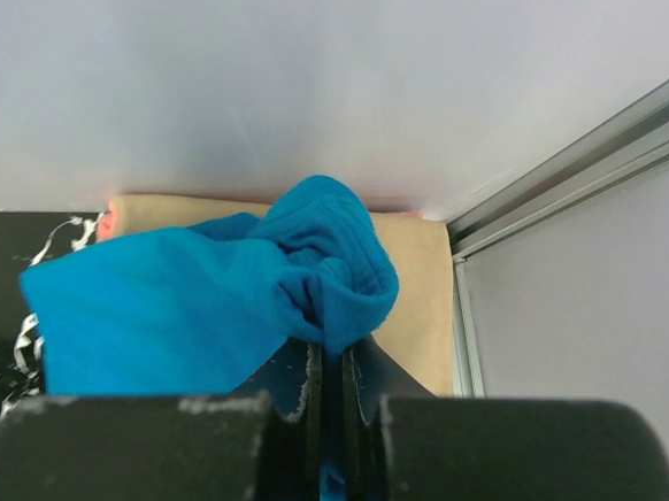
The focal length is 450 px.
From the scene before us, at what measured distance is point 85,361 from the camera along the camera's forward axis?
191 millimetres

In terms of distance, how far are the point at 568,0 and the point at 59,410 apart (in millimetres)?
195

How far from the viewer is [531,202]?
0.319 meters

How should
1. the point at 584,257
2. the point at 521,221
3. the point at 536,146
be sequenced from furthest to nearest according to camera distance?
the point at 521,221 > the point at 584,257 > the point at 536,146

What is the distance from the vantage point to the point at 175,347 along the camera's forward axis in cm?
17.2

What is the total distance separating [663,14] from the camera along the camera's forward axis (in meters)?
0.173

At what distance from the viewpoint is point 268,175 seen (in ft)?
0.907

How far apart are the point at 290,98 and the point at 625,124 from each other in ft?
0.598

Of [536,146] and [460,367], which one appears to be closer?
[536,146]

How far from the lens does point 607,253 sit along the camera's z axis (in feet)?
0.910

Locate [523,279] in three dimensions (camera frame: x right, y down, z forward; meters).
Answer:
(0.149, 0.023, 0.351)

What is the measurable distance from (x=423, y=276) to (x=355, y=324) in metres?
0.207

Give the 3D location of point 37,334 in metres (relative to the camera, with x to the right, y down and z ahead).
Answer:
(-0.187, 0.053, 0.281)

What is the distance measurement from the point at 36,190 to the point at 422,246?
9.68 inches

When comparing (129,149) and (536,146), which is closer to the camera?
(129,149)

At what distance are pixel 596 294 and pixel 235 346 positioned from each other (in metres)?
0.241

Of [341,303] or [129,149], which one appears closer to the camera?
[341,303]

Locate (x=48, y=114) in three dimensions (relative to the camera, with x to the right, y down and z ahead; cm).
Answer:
(-12.7, -6.1, 20.0)

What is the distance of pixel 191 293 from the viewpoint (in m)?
0.167

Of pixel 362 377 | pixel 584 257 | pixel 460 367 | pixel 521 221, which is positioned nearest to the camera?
pixel 362 377

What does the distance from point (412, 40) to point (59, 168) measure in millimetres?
198

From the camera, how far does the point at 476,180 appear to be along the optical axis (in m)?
0.316

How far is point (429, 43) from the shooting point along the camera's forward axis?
17.7 cm
